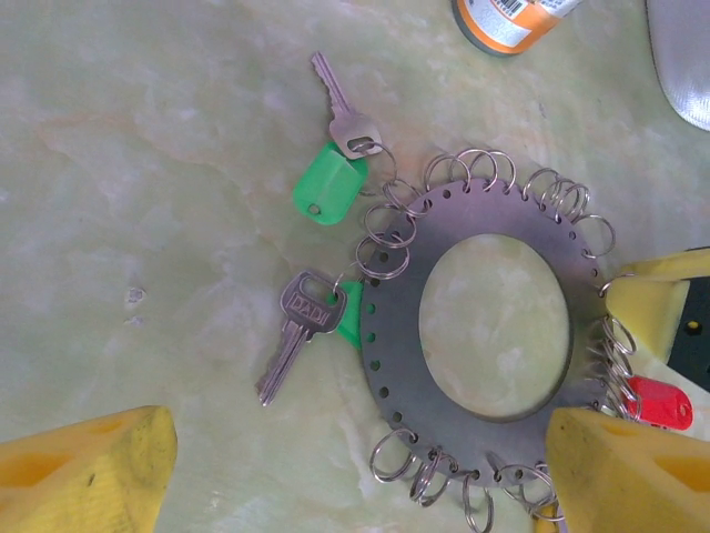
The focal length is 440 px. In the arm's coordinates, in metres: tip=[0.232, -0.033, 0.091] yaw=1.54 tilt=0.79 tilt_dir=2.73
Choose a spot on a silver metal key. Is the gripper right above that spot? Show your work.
Silver metal key: at (302, 322)
Spot straight below the gripper: (287, 382)
Offset right in the image ≈ 0.004 m
Offset up in the image ≈ 0.023 m
Image right, in the arm's axes = (cos(yaw), sin(yaw)) = (cos(1.54), sin(1.54)) = (0.031, 1.000)
Image up, in the arm's axes = (-sin(yaw), cos(yaw)) = (-1.000, 0.031)
Move = offset right × image right + offset up × image up = 0.004 × (0.031, 1.000) + 0.023 × (-1.000, 0.031) = (-0.023, 0.005) m
Target = tip + move = (0.232, -0.033) + (-0.023, 0.005) = (0.209, -0.028) m
Distance to move = √((-0.023)² + 0.005²) = 0.024 m
Lined up (within 0.02 m)? 0.024 ≥ 0.02, so no
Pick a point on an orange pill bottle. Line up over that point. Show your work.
Orange pill bottle: at (505, 17)
Spot straight below the gripper: (287, 382)
Offset right in the image ≈ 0.089 m
Offset up in the image ≈ 0.168 m
Image right, in the arm's axes = (cos(yaw), sin(yaw)) = (cos(1.54), sin(1.54)) = (0.031, 1.000)
Image up, in the arm's axes = (-sin(yaw), cos(yaw)) = (-1.000, 0.031)
Move = offset right × image right + offset up × image up = 0.089 × (0.031, 1.000) + 0.168 × (-1.000, 0.031) = (-0.165, 0.094) m
Target = tip + move = (0.232, -0.033) + (-0.165, 0.094) = (0.067, 0.061) m
Distance to move = √((-0.165)² + 0.094²) = 0.190 m
Lined up to begin with (within 0.02 m)? 0.190 ≥ 0.02, so no
